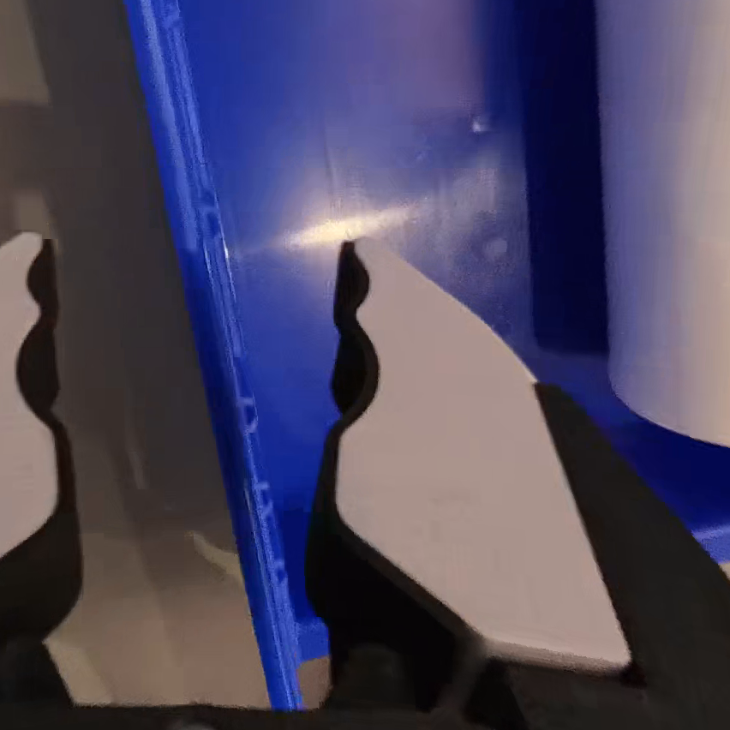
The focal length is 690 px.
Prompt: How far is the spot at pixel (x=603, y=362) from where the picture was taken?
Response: Roughly 281 millimeters.

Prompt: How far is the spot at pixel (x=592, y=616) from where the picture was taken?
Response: Roughly 74 millimeters.

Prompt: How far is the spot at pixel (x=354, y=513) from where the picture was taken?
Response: Roughly 77 millimeters.

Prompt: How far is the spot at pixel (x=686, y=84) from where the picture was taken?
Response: Roughly 189 millimeters.

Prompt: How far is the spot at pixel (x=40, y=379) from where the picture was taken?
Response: Roughly 93 millimeters.

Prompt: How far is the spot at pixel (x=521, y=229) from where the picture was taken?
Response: Roughly 251 millimeters.

